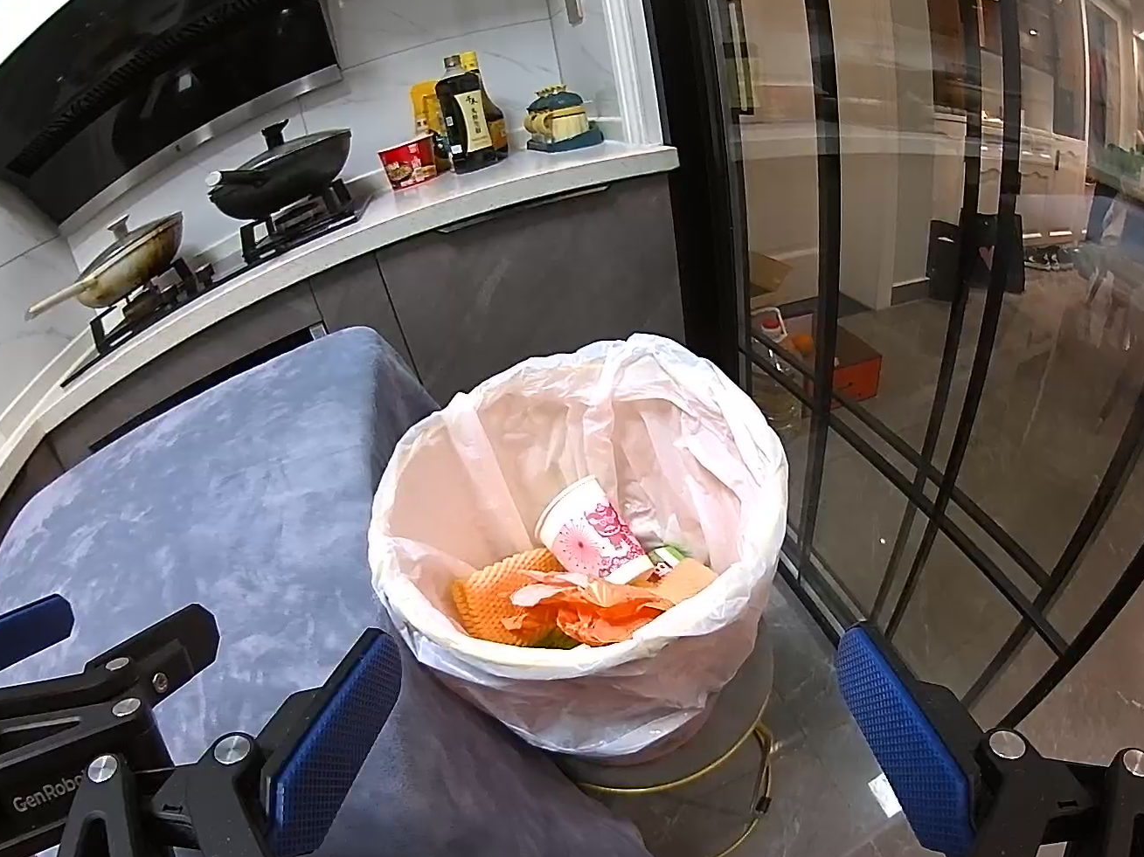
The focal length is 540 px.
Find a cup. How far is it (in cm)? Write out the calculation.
Position in the image: (581, 528)
Opposite edges: (560, 561), (622, 519)
Span in pixels = sqrt((622 - 560)**2 + (561 - 519)**2) = 75 px
Real span ~ 6.0 cm
Distance from the camera = focal length * real span / span in pixels = 540 * 6.0 / 75 = 43.2 cm
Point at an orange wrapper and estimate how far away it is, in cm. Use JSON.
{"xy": [591, 611], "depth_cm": 29.8}
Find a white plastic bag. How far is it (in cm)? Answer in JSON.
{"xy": [683, 452], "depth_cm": 39.4}
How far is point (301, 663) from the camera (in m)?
0.23
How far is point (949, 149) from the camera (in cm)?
37.7
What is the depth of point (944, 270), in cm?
46.3
